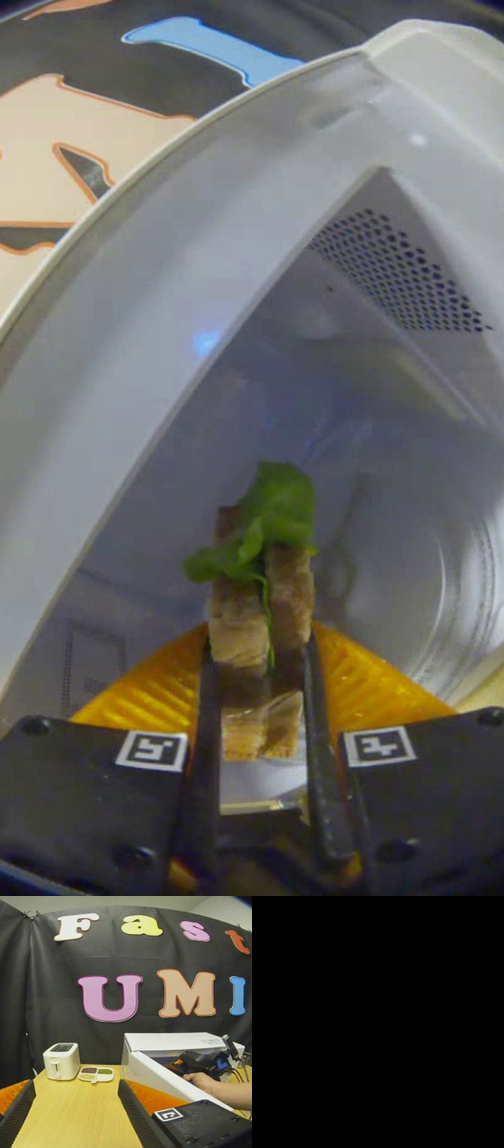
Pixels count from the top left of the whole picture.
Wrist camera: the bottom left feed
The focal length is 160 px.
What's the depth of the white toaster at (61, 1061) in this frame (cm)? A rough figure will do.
59

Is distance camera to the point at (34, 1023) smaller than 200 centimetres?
Yes

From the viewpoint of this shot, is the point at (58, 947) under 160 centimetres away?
Yes

